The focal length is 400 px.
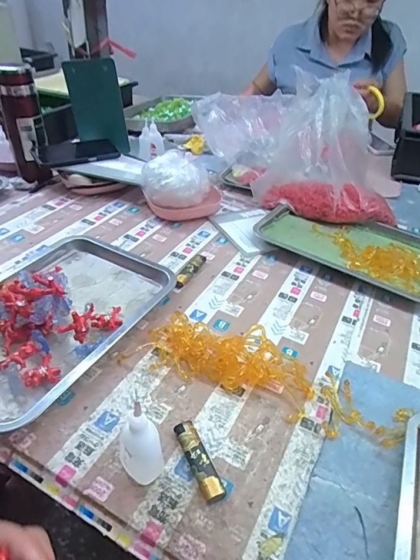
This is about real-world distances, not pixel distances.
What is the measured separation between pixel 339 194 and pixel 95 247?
17.27 inches

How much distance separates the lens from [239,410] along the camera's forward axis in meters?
0.428

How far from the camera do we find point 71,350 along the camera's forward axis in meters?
0.473

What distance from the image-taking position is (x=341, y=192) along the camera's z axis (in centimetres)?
71.7

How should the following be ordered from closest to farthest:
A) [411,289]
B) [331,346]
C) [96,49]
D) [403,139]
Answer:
[331,346] < [411,289] < [96,49] < [403,139]

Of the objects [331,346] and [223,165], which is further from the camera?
[223,165]

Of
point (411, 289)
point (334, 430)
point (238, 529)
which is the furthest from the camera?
point (411, 289)

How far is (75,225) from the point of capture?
70.2cm

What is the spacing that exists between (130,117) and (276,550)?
3.772 feet

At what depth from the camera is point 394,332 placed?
535mm

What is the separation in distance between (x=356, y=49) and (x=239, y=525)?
1288 millimetres

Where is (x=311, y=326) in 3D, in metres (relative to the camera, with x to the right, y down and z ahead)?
(0.138, 0.063, 0.537)

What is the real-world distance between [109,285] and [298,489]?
1.189 ft

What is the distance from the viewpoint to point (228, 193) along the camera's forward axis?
0.822m

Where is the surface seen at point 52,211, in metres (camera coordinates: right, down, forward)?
(-0.293, -0.127, 0.733)

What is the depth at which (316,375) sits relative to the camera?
0.468 metres

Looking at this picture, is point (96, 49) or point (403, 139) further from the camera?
point (403, 139)

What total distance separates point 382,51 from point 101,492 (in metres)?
1.308

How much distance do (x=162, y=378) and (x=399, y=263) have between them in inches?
16.39

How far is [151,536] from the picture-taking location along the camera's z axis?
32.8cm

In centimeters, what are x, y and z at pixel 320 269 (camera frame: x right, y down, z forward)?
(17.8, -1.8, 63.8)

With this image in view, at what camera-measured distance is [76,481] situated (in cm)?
35.8

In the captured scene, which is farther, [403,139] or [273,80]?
[273,80]
